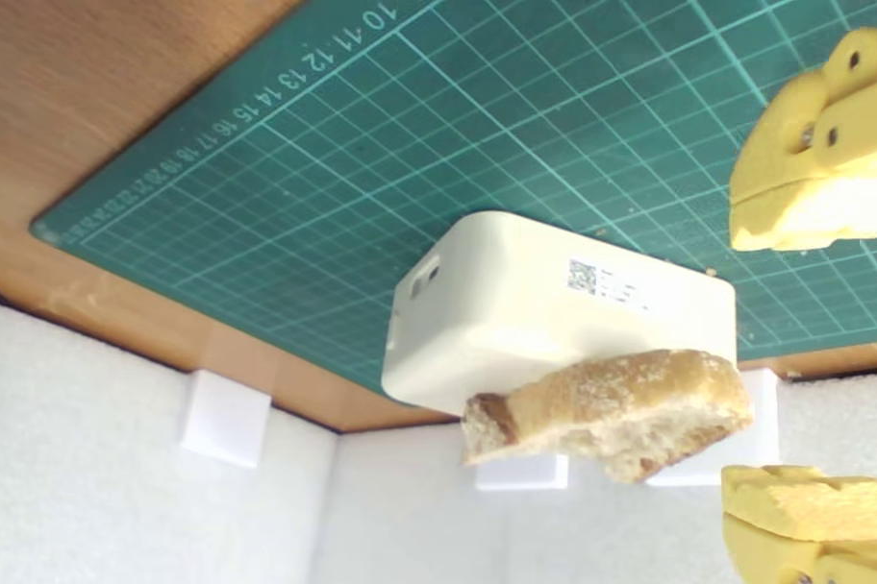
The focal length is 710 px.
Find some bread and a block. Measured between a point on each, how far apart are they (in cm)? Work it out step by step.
Bread: at (608, 414), depth ≈ 27.6 cm
Block: at (521, 317), depth ≈ 29.8 cm
Gap across the image ≈ 4.8 cm
Depth gap = 29.8 - 27.6 = 2.2 cm
Distance = √(gap across the image² + depth gap²) = √(4.8² + 2.2²) = 5.3 cm
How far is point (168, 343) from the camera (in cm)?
56.6
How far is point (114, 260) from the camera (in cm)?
42.9
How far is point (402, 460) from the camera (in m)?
0.649
